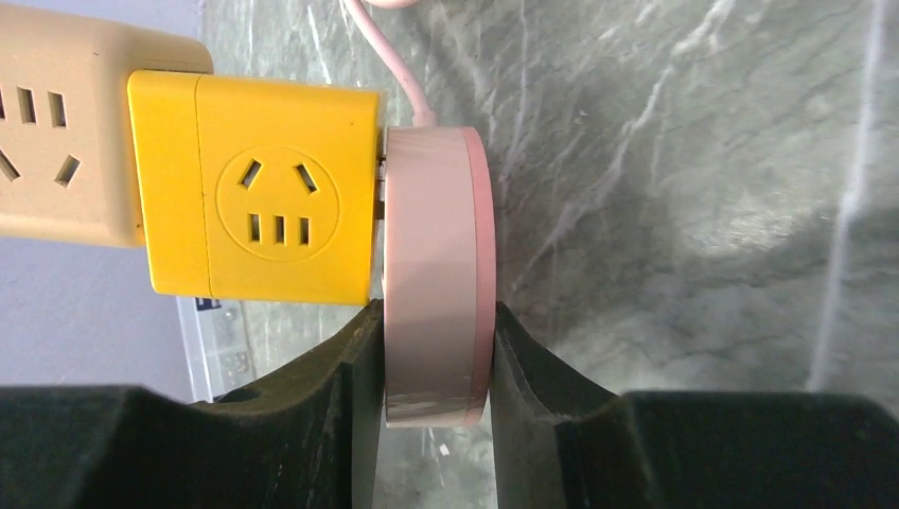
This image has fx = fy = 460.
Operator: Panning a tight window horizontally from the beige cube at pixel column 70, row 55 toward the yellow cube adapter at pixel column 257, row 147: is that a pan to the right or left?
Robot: right
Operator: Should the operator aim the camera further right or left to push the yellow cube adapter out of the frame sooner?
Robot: right
